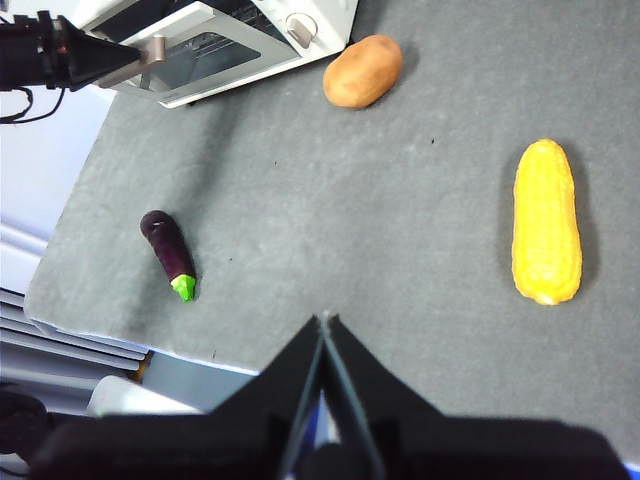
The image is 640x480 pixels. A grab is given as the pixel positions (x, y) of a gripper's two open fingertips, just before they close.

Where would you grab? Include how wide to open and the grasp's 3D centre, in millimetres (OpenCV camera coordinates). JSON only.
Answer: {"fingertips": [[505, 226], [595, 219]], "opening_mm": 62, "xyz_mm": [169, -12, 347]}

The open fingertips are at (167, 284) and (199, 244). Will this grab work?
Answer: Yes

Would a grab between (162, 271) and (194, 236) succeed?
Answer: Yes

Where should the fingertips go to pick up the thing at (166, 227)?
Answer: [[159, 272], [196, 232]]

